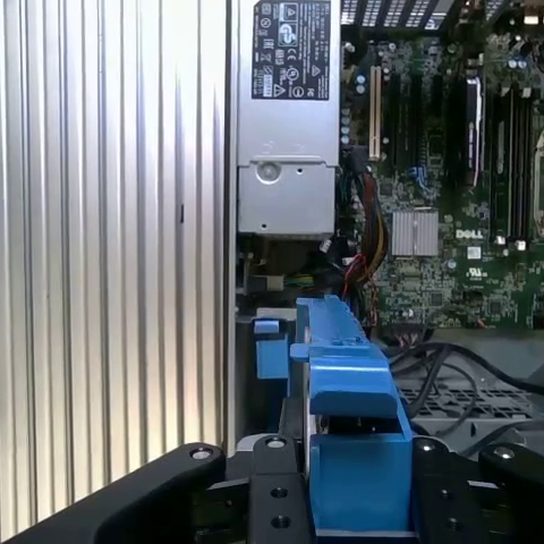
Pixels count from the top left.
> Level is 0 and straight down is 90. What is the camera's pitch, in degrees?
87
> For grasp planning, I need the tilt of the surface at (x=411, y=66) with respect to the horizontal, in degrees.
3
